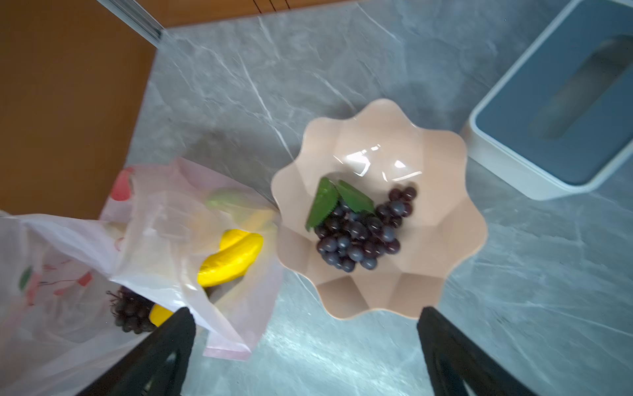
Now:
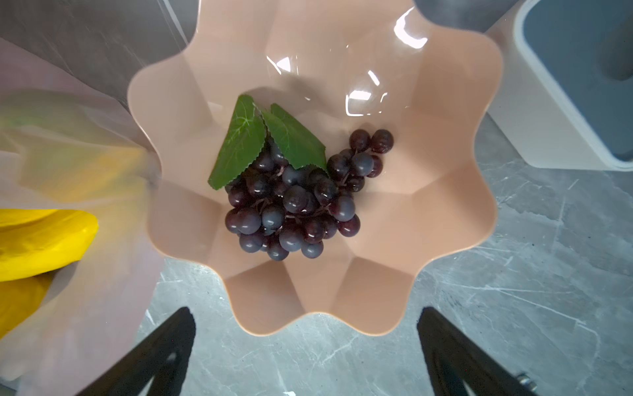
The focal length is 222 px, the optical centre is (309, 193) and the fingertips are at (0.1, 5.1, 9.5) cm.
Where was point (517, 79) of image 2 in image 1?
[486, 149]
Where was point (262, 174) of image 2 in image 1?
[336, 218]
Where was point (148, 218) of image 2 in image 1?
[276, 245]
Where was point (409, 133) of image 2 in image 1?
[426, 187]
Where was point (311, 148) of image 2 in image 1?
[364, 201]
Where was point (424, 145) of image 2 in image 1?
[437, 192]
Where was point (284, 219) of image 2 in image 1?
[350, 244]
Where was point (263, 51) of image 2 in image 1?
[332, 154]
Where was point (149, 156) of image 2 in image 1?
[276, 214]
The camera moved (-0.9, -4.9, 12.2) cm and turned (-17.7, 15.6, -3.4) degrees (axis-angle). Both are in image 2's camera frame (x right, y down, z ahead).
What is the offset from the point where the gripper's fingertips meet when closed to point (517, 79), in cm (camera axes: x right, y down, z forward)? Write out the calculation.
In image 1: (486, 149)
Lens distortion: small
With the camera's turn undone = (486, 149) rotated by (17.7, -15.6, 3.4) degrees = (418, 93)
Disparity in x = 418 − 517 = -99 px
Pixels from centre = 418 − 309 = 109 px
Depth = (focal length × move right − pixels from centre × move ahead) / disparity = (222 × (-0.9) − 109 × 12.2) / (-99) = (-199.8 − 1329.8) / (-99) = -1529.6 / (-99) = 15.5 cm
Right of the camera ≈ 14.6 cm
Down from the camera ≈ -7.4 cm
Offset = (right, down, depth) − fingertips = (14.6, -7.4, 15.5) − (0.1, 5.1, 9.5) = (14.5, -12.5, 6.0) cm
Would the fingertips close on that exact spot? no
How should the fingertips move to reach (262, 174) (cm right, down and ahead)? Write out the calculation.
In image 1: (336, 218)
Lens distortion: small, but non-square pixels can throw off triangulation
Depth ≈ 17.3 cm
Right of the camera = (x − centre x) × depth / focal length = (262 − 309) × 17.3 / 222 = -3.7 cm
Down from the camera = (y − centre y) × depth / focal length = (174 − 193) × 17.3 / 222 = -1.5 cm
Offset = (right, down, depth) − fingertips = (-3.7, -1.5, 17.3) − (0.1, 5.1, 9.5) = (-3.8, -6.6, 7.8) cm
Would the fingertips close on that exact spot? no
